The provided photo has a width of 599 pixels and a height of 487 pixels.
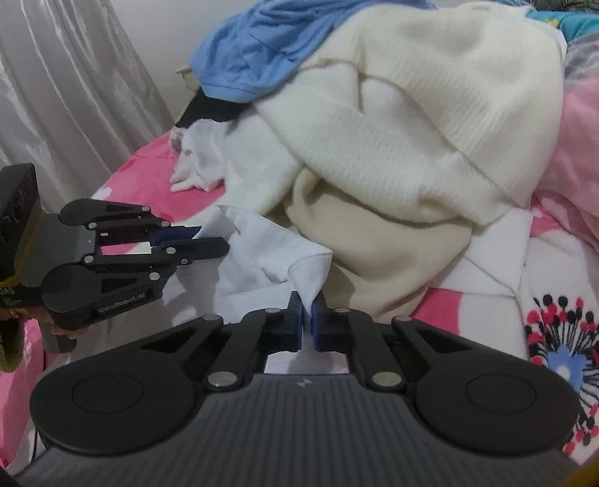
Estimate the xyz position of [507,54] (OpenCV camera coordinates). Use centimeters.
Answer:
(18.8, -16.2, 16.7)

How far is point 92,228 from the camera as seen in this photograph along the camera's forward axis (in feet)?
0.549

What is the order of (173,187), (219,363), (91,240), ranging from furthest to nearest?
(173,187) > (91,240) > (219,363)

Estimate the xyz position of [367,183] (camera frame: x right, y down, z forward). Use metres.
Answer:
(0.045, -0.032, 0.194)

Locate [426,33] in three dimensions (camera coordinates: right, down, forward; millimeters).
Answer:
(109, -174, 187)

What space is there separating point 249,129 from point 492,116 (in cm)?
23.1

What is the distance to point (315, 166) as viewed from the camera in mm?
206

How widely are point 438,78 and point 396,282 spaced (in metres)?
0.164

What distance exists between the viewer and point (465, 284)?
0.181 meters

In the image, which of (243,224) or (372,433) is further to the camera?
(243,224)

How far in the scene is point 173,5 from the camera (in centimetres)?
102.9

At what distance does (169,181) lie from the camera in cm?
41.5

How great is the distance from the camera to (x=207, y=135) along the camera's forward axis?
0.373 metres

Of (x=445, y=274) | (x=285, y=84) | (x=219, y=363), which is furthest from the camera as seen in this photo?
(x=285, y=84)

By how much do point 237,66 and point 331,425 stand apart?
298mm

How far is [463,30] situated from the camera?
0.187m

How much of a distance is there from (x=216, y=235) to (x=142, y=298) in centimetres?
8.2

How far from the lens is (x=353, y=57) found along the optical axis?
19.2 centimetres

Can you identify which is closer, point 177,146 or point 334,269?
point 334,269

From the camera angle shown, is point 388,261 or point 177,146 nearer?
point 388,261

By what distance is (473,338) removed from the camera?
0.153m

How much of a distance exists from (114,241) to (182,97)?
1.548m

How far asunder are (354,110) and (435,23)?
0.444 feet
